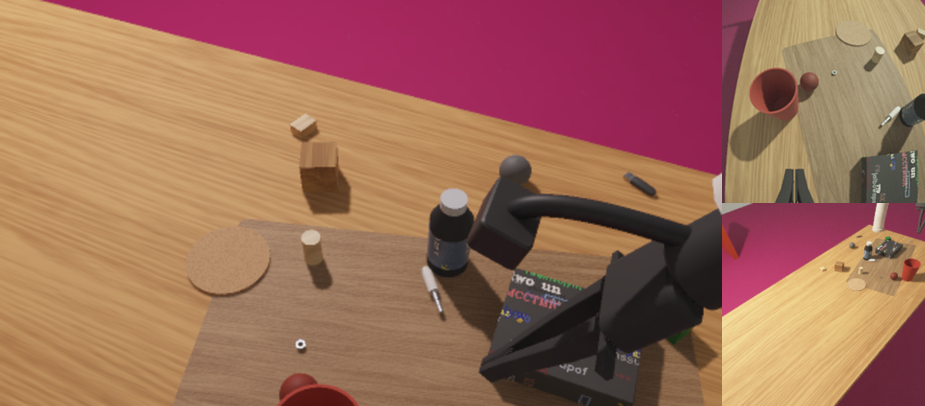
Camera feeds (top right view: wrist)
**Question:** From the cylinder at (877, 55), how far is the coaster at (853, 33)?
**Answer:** Approx. 11.2 centimetres.

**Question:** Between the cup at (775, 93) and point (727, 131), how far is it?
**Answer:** Approx. 110.1 centimetres.

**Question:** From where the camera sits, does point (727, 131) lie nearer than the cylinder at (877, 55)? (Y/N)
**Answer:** N.

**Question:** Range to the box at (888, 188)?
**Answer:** Approx. 25.7 centimetres.

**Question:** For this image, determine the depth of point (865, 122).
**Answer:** Approx. 33.9 centimetres.

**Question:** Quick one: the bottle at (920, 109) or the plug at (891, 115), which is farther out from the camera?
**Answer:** The plug.

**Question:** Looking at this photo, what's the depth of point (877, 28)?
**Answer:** Approx. 44.2 centimetres.

